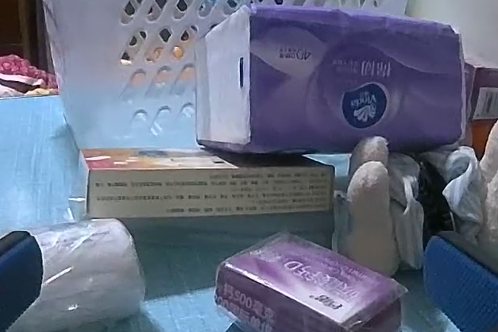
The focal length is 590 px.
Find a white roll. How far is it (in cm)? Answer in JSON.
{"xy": [90, 277], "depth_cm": 21.6}
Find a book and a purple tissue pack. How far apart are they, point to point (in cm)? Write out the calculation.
Book: at (207, 189), depth ≈ 27.8 cm
Purple tissue pack: at (335, 86), depth ≈ 27.2 cm
Offset across the image ≈ 7.7 cm
Depth offset = 27.8 − 27.2 = 0.6 cm
Straight-line distance = √(offset across the image² + depth offset²) = √(7.7² + 0.6²) = 7.7 cm
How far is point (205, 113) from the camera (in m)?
0.328
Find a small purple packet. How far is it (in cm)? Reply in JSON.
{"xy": [312, 300], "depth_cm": 20.1}
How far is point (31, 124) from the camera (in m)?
0.453
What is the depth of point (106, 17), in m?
0.342
